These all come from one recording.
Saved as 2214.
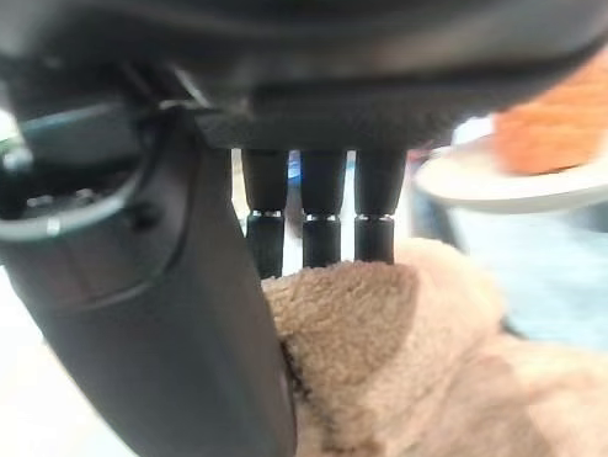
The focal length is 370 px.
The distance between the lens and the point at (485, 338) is 4.7 inches.
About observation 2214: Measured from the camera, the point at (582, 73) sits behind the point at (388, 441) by 8.3 inches.
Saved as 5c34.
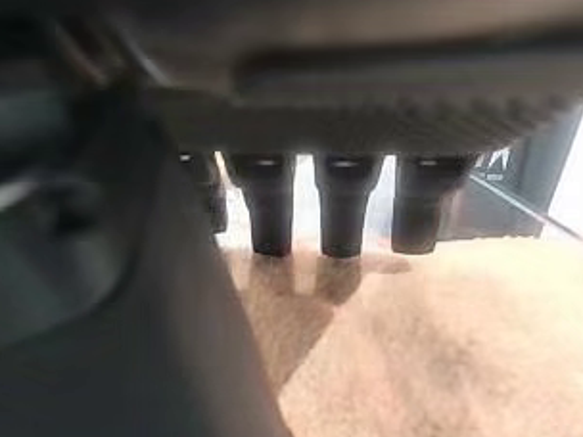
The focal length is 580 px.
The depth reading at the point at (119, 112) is 2.2 inches.
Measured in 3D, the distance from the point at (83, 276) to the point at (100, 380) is 0.4 inches.
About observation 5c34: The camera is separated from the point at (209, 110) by 2.5 inches.
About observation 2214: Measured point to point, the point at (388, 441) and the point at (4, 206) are 3.5 inches apart.
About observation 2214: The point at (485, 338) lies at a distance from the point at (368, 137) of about 3.2 inches.
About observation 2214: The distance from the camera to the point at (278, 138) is 2.7 inches.
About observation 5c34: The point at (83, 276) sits 1.9 inches from the camera.
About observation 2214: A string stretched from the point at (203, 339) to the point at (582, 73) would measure 14.2 inches.
